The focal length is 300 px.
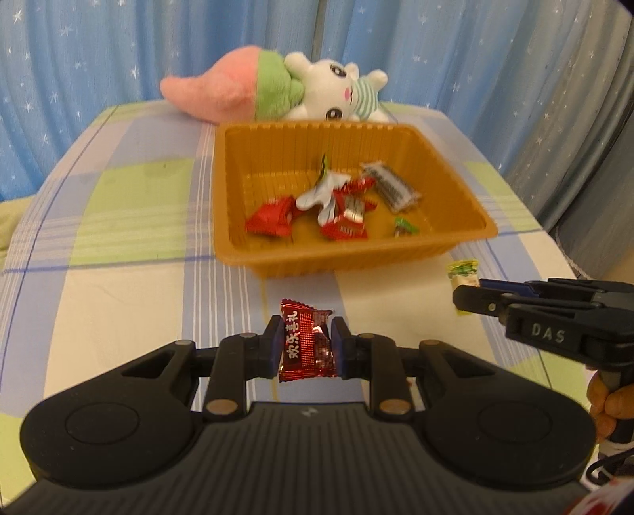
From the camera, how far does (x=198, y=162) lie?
0.381 metres

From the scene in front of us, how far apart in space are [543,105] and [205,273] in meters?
1.187

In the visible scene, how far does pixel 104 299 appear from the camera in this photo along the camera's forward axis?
239 millimetres

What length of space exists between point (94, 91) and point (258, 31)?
0.422 meters

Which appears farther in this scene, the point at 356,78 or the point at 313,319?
the point at 356,78

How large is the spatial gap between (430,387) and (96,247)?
0.344 metres

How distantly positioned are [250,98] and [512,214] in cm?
44.0

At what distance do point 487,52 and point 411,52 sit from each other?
0.923ft

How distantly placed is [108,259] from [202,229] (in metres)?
0.114

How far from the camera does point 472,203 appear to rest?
28.6cm

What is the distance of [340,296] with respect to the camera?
277 millimetres

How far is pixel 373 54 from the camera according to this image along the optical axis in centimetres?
59.1

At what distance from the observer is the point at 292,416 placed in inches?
2.27

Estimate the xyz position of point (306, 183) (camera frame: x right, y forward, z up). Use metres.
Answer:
(-0.004, 0.369, 0.087)

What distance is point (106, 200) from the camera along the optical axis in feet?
1.047

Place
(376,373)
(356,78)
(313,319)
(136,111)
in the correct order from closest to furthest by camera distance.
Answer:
(376,373) < (313,319) < (356,78) < (136,111)

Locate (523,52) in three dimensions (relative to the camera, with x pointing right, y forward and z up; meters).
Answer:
(0.610, 0.525, 0.570)

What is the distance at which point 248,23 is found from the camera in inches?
20.66

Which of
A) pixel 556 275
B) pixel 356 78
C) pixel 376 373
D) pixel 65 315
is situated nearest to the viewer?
pixel 376 373

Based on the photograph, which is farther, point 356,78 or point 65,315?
point 356,78

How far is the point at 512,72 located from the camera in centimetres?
59.2

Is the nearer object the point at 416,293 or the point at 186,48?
the point at 416,293

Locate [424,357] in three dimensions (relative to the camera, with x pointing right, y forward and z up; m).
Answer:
(0.038, 0.087, -0.034)
